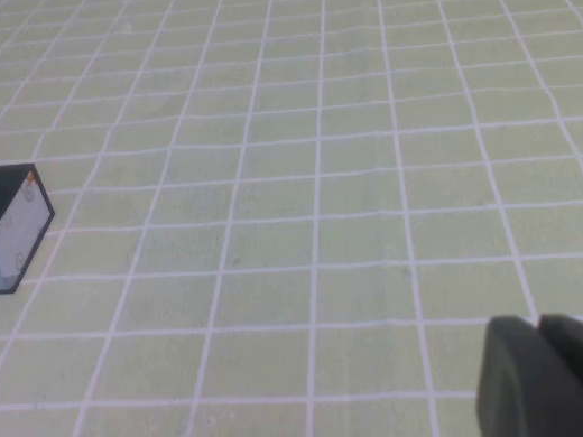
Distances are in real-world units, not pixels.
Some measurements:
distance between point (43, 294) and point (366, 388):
183 millimetres
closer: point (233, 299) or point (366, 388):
Point (366, 388)
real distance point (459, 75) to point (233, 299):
253 millimetres
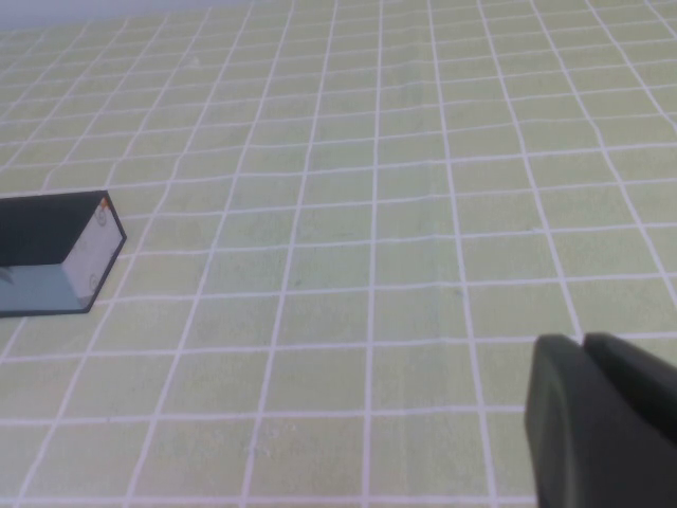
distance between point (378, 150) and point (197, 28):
347 millimetres
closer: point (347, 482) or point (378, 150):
Point (347, 482)
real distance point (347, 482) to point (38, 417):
159 millimetres
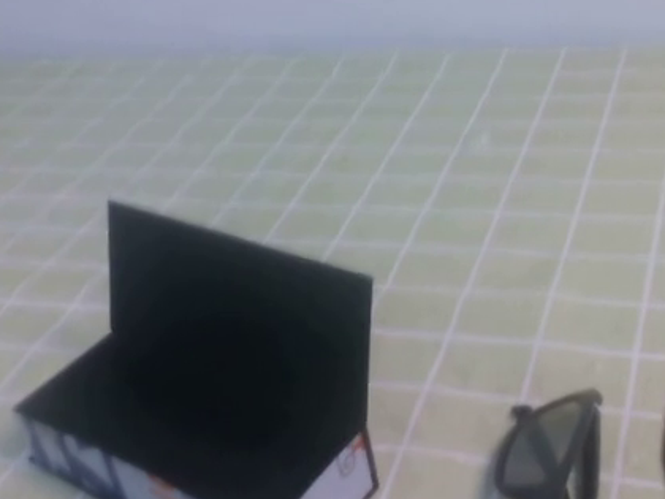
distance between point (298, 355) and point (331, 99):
415 millimetres
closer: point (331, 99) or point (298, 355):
Point (298, 355)
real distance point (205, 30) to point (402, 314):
475 millimetres
